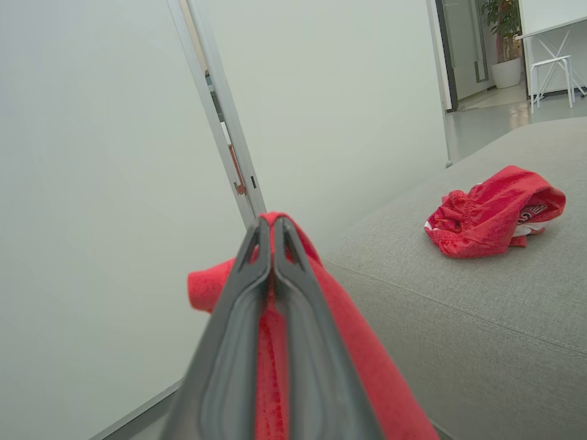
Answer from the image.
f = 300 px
I need to know if the point at (465, 177) is closer than 0.3 m to the camera. (yes/no) -> no
Estimate the distance between the camera and the point at (28, 265). Give it in m. -> 0.544
Camera-wise, the point at (514, 58) or the point at (252, 17), which is closer? -> point at (252, 17)
What distance is the point at (455, 360) from the camera at (m)? -> 0.415
Under 0.9 m from the camera, the point at (8, 129)? (yes/no) -> yes
Report the point-to-point distance between the point at (28, 265) and the point at (252, 17). Give it in m. -> 0.793
Range to the point at (18, 146) (m)? -> 0.510
